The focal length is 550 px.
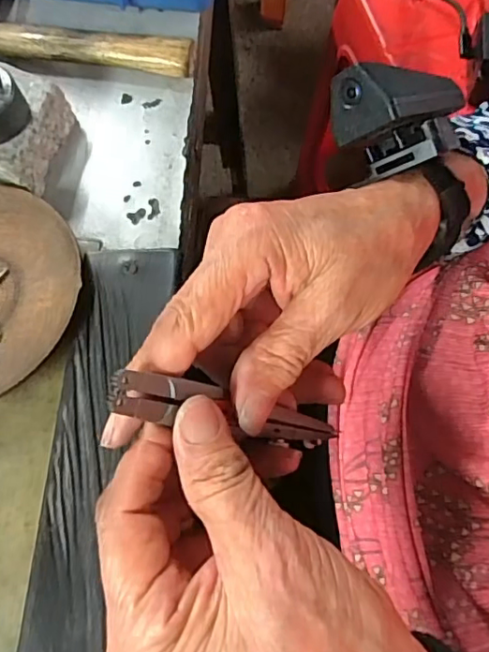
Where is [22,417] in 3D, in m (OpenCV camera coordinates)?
(-0.103, 0.041, 0.271)

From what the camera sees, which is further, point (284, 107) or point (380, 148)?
point (284, 107)

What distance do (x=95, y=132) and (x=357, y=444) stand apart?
0.244 metres

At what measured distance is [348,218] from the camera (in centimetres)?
19.9

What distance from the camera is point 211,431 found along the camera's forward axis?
18.4 cm

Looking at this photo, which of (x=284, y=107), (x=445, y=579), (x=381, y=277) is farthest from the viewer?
(x=284, y=107)

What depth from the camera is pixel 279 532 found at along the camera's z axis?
169 millimetres

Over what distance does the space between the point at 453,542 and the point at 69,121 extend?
300mm

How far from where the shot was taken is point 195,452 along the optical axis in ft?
0.594

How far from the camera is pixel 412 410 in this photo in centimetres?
28.6

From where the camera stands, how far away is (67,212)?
1.006 feet

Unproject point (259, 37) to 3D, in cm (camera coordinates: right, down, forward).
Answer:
(3.3, -64.7, 118.8)

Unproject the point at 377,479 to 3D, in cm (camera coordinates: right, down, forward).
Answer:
(7.4, 8.4, 31.1)

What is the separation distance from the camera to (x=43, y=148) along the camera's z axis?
0.306m

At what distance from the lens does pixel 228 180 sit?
3.451 feet

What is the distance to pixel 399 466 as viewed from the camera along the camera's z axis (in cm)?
29.4

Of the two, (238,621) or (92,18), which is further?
(92,18)

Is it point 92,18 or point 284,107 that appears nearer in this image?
point 92,18

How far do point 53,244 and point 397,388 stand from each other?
19.8cm

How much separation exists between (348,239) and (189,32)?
0.801 feet

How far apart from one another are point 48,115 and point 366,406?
0.803 feet

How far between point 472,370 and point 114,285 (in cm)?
17.9

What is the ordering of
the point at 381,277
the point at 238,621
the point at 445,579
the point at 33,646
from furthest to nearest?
1. the point at 445,579
2. the point at 33,646
3. the point at 381,277
4. the point at 238,621
